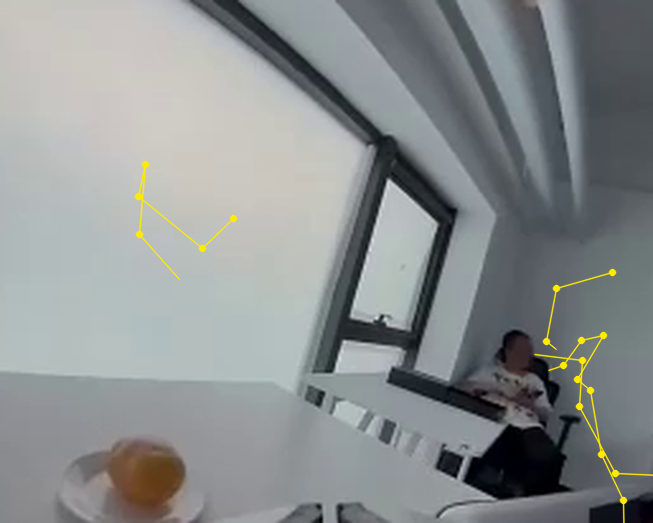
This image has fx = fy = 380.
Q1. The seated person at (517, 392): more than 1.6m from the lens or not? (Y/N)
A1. Y.

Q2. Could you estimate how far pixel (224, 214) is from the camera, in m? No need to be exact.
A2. Approximately 1.2m.

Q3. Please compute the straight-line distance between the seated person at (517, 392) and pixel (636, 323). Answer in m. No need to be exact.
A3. Approximately 1.2m.

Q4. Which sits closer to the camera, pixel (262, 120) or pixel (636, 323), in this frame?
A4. Pixel (262, 120).

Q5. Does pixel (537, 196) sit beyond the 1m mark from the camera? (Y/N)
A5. Y.

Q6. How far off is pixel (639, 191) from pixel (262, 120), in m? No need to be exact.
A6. Approximately 2.9m.

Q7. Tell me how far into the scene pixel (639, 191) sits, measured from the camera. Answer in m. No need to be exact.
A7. Approximately 2.5m.

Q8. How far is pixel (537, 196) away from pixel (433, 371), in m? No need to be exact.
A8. Approximately 1.3m.

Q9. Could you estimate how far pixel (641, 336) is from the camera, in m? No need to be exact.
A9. Approximately 2.2m.

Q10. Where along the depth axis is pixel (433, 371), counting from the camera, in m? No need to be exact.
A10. Approximately 2.2m.

